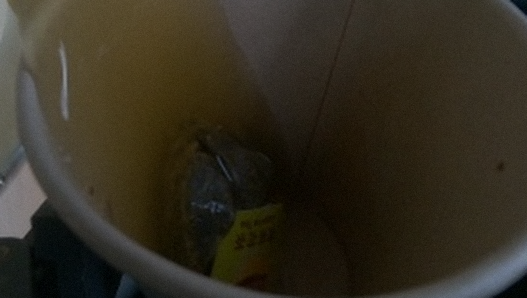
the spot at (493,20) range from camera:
8.1 centimetres.
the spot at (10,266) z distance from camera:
6.0 centimetres.
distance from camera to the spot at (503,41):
7.9 centimetres.
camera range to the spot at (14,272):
5.9 centimetres.
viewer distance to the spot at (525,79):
7.4 centimetres.
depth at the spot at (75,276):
6.8 centimetres.
